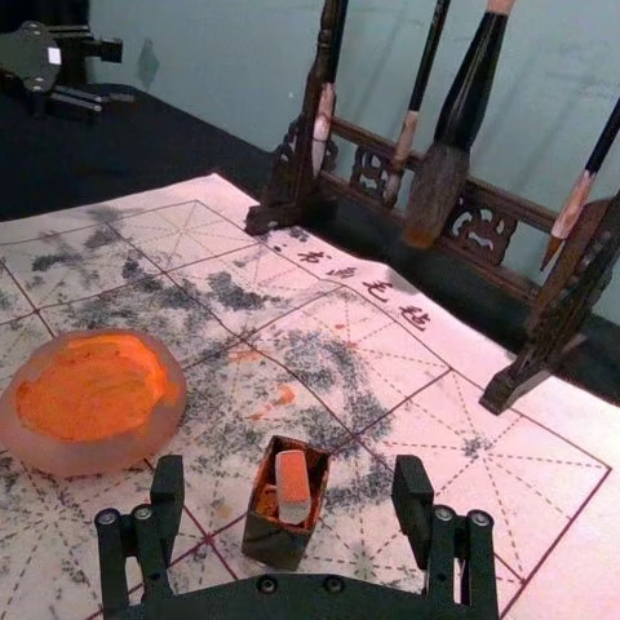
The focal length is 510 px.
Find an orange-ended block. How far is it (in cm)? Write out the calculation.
Location: (289, 461)
Endpoints: (291, 450), (295, 523)
Size in the image = √((295 - 291)² + (523 - 450)²) = 73 px
Real size ≈ 2.6 cm
Depth = focal length × real size / size in the image = 510 × 2.6 / 73 = 18.2 cm
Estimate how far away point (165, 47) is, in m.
0.747
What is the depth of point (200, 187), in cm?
52.9
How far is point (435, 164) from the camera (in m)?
0.315
